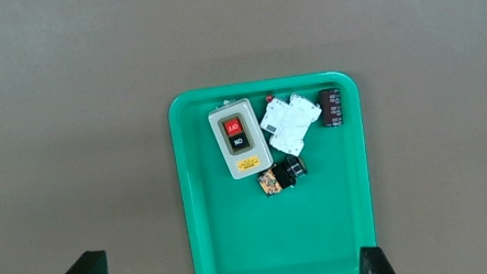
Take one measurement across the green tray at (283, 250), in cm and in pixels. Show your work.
Actual span ≈ 26.3 cm
Edge pixels: (183, 204), (368, 180)
Span in pixels = √((368 − 183)² + (204 − 180)²) = 187 px
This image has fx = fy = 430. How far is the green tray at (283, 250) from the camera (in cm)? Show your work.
Distance = focal length × actual span / span in pixels = 430 × 26.3 / 187 = 60.5 cm
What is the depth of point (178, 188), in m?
0.631
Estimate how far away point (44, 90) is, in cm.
61.5
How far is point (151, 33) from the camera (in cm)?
60.1
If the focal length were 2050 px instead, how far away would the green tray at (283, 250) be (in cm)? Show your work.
Distance = focal length × actual span / span in pixels = 2050 × 26.3 / 187 = 288.3 cm
